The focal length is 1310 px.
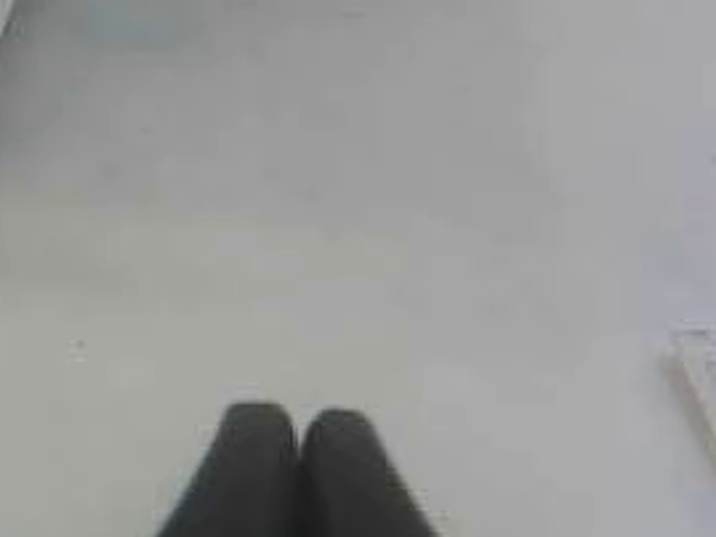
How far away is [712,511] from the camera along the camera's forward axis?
32.7 cm

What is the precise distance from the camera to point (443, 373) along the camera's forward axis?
1.167 ft

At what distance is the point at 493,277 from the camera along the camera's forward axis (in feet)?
1.273

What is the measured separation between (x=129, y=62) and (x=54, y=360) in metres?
0.151

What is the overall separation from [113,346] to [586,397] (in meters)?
0.127

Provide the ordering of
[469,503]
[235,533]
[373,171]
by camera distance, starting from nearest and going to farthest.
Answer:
[235,533], [469,503], [373,171]

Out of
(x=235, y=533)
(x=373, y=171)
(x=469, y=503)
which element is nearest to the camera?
(x=235, y=533)

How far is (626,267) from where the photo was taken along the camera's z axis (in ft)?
1.303

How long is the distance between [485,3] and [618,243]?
0.497 ft

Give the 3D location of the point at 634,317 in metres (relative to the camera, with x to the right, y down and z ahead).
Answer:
(0.078, 0.014, 0.380)

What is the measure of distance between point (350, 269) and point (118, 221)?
72 mm

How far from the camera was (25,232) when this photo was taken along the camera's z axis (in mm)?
387

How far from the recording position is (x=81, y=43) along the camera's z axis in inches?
18.56

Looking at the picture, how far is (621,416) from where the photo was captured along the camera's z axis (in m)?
0.349

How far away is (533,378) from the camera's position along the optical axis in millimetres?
357

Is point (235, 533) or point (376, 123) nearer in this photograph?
point (235, 533)

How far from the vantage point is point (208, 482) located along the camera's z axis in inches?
3.78

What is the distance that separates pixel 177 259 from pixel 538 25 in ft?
0.649

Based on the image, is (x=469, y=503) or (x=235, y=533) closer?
(x=235, y=533)

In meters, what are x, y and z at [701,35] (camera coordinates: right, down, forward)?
(0.132, -0.090, 0.509)

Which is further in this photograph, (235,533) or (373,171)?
(373,171)

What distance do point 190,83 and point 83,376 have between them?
0.479 feet

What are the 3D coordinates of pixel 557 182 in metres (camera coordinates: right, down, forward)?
(0.065, -0.028, 0.428)
